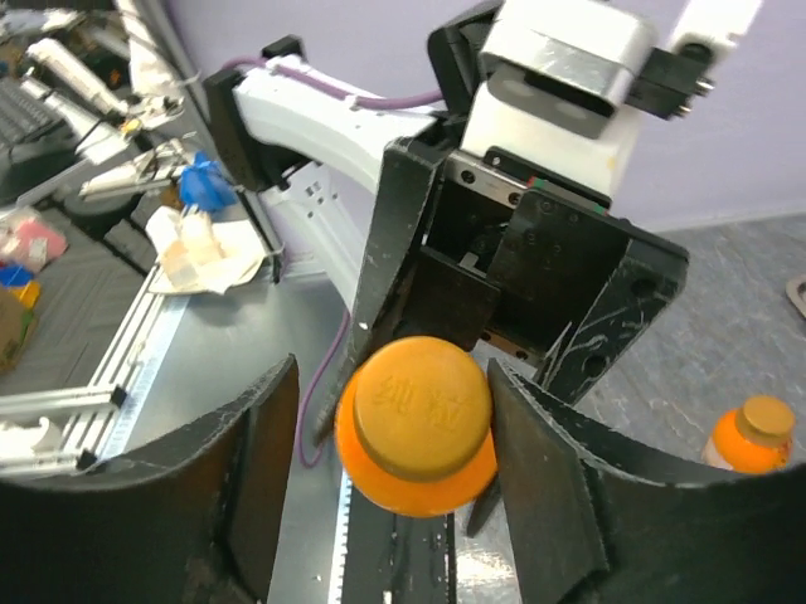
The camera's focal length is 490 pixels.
Q1. depth from camera for the orange bottle @ (x=416, y=409)
No need to be exact. Don't use digits.
A1. thirteen centimetres

